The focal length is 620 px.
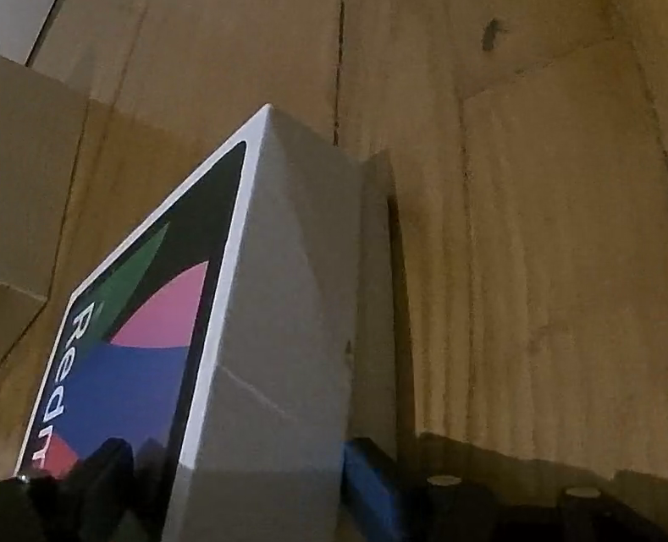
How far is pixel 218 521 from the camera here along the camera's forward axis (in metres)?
0.111

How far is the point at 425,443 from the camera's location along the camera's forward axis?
5.98 inches

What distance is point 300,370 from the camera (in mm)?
136

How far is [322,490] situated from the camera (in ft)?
0.414

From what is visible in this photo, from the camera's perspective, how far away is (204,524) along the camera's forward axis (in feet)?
0.359

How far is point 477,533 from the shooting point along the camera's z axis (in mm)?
80

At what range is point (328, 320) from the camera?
147 mm

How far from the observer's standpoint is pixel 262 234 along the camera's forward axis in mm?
145
